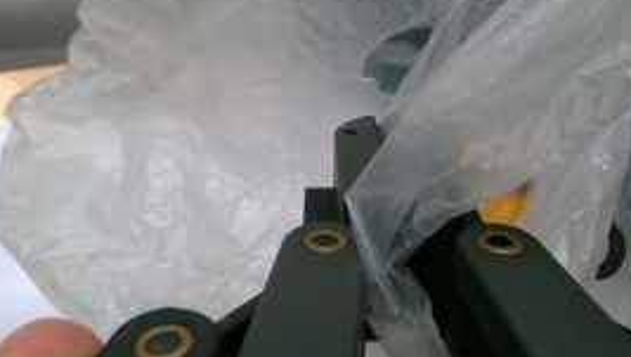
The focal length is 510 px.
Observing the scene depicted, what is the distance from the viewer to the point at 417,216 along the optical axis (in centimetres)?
8.4

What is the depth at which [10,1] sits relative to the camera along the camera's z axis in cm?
182.8

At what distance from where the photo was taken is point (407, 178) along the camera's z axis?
0.085m

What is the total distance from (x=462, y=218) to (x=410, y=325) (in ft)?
0.063

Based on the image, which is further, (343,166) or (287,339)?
(343,166)

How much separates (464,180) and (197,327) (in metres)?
0.047

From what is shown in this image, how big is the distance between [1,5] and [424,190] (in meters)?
2.124

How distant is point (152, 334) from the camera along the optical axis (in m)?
0.063

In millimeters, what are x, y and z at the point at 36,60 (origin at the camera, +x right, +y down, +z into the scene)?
(-870, -370, 1601)

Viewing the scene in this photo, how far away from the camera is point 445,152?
8.4 centimetres

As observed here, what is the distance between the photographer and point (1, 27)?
168.6 centimetres

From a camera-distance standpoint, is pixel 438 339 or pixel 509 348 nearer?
pixel 509 348

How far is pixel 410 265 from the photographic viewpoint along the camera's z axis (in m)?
0.086

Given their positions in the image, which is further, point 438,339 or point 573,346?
point 438,339

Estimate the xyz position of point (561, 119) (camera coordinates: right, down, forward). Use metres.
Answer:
(0.039, -0.009, 0.080)

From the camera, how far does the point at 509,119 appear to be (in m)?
0.081

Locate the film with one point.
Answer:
[395, 225]

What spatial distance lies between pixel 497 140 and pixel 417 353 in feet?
0.118
